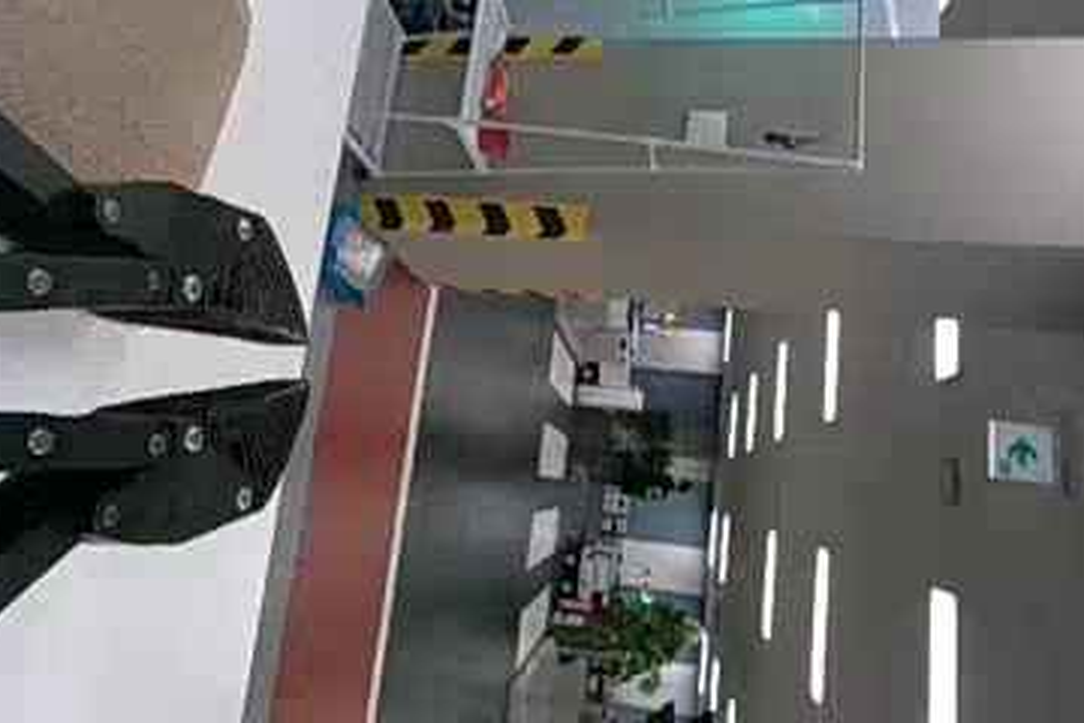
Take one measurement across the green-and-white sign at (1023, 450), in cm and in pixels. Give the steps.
True span ~ 21.3 cm
Edges: (1023, 426), (1023, 480)
Span in the image = 480 - 426 = 54 px
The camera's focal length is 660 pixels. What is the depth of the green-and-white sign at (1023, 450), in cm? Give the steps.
Distance = focal length * true span / span in the image = 660 * 21.3 / 54 = 260.3 cm
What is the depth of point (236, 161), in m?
0.402
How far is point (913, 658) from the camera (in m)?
3.796
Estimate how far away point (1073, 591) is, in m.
2.468
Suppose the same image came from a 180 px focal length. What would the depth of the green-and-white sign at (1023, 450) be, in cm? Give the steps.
Distance = focal length * true span / span in the image = 180 * 21.3 / 54 = 71.0 cm
